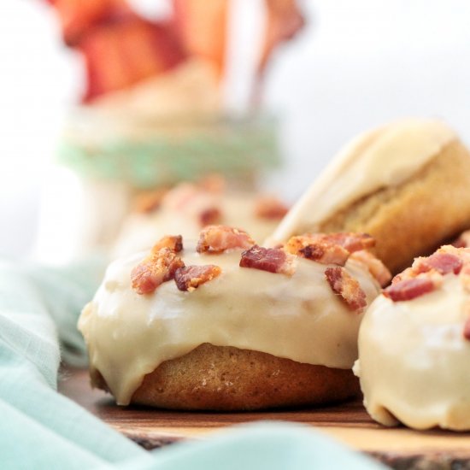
The maple glazed donut at (232, 320): how long?
1) 0.042 metres
2) 0.119 metres
3) 0.025 metres
4) 0.070 metres
-> 4) 0.070 metres
In the real world, how long is the bacon bit at (329, 246)?
1) 0.041 metres
2) 0.021 metres
-> 2) 0.021 metres
Tell me the actual length of the white glaze coating at (220, 317).
1) 0.035 metres
2) 0.068 metres
-> 2) 0.068 metres
